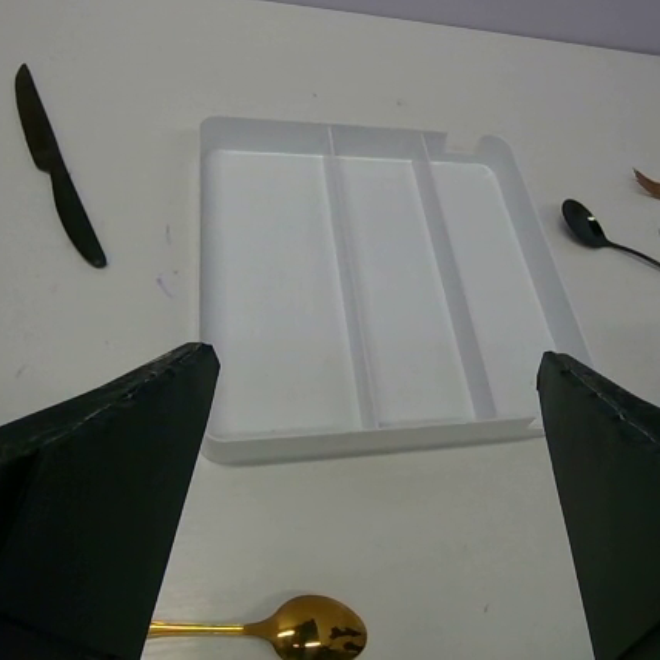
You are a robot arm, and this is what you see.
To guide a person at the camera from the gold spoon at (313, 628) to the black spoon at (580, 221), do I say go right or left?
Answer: right
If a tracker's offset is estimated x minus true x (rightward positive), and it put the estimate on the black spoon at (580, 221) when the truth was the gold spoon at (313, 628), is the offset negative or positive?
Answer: positive
